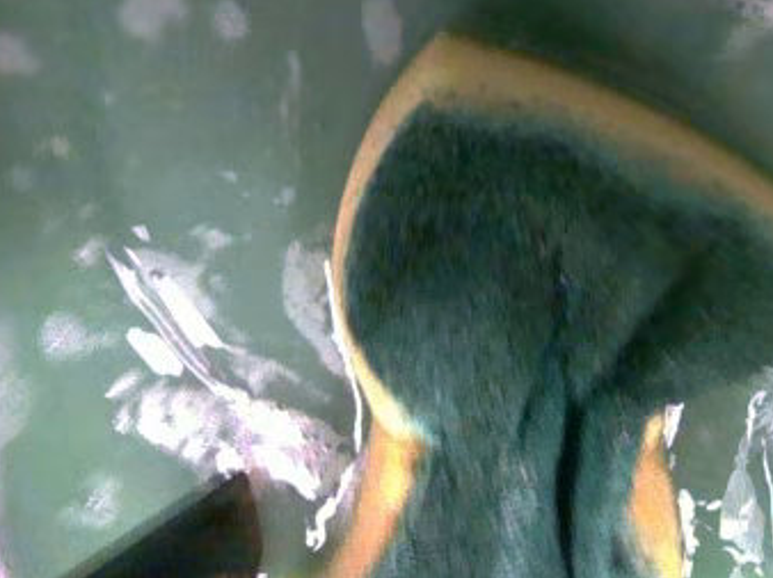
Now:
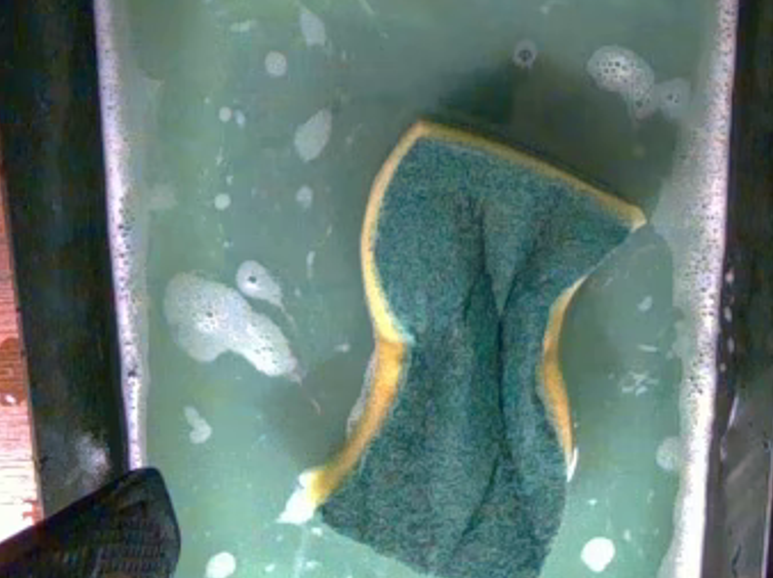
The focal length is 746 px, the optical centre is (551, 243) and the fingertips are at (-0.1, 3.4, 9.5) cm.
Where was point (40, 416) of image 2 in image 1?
out of view
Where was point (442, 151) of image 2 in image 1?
[473, 137]
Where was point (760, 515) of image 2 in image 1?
out of view
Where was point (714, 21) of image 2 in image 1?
out of view
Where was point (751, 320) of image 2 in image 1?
out of view
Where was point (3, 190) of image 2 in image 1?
out of view
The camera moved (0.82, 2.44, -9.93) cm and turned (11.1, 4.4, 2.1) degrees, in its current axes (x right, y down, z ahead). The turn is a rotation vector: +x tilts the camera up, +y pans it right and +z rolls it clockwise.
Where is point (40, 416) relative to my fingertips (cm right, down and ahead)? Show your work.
In image 1: out of view, so can't triangulate
Estimated depth ≈ 18.3 cm
Right of the camera ≈ -12.7 cm
Down from the camera ≈ 4.3 cm
Offset = (right, down, depth) - fingertips = (-12.7, 4.3, 18.3) - (-0.1, 3.4, 9.5) = (-12.6, 0.9, 8.8) cm
Would the fingertips close on that exact spot? no
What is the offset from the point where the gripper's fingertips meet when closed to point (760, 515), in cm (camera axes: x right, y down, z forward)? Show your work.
In image 1: out of view, so can't triangulate
Estimated depth ≈ 22.4 cm
Right of the camera = (x - centre x) × depth / focal length = (760 - 551) × 22.4 / 746 = 6.3 cm
Down from the camera = (y - centre y) × depth / focal length = (515 - 243) × 22.4 / 746 = 8.2 cm
Offset = (right, down, depth) - fingertips = (6.3, 8.2, 22.4) - (-0.1, 3.4, 9.5) = (6.4, 4.8, 12.9) cm
Would the fingertips close on that exact spot? no
